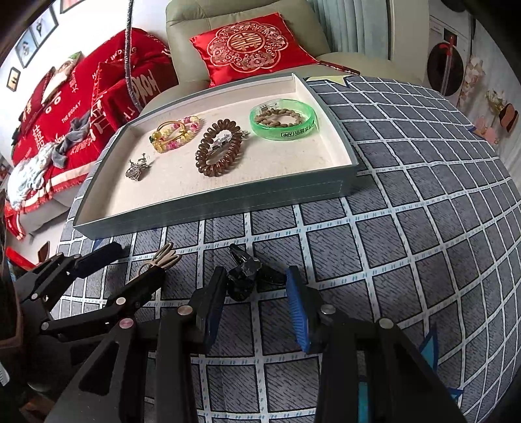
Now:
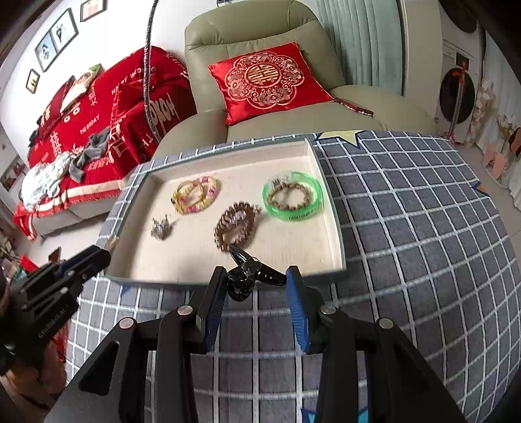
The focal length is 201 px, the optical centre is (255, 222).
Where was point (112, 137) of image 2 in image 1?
[94, 114]
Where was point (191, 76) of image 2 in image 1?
[172, 50]
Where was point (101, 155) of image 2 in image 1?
[83, 137]
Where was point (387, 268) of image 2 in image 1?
[401, 184]
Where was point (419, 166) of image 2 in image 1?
[412, 105]
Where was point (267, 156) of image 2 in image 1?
[253, 93]
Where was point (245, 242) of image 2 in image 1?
[232, 162]
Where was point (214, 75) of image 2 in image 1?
[196, 46]
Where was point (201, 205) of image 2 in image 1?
[182, 139]
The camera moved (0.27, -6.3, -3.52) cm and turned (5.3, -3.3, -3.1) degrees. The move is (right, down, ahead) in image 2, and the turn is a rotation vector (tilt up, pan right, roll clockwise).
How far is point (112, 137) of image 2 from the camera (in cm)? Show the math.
In image 1: (94, 114)
Lens distortion: too large to triangulate
Estimated depth ≈ 63.3 cm
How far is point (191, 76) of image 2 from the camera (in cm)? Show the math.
In image 1: (172, 50)
Lens distortion: too large to triangulate
Estimated depth ≈ 79.5 cm
